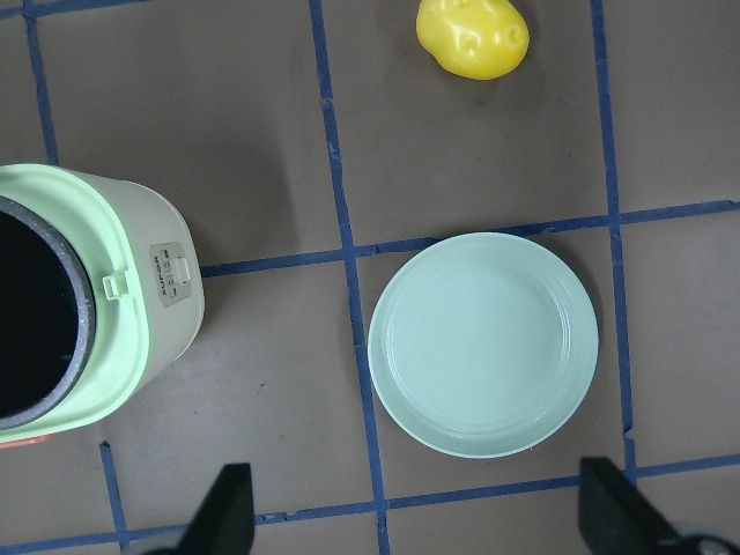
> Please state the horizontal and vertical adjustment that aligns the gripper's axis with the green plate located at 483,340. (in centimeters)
right: 8.7 centimeters; down: 2.8 centimeters
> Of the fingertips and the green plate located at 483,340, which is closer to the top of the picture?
the green plate located at 483,340
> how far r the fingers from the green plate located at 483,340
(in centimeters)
roughly 33.4 centimeters
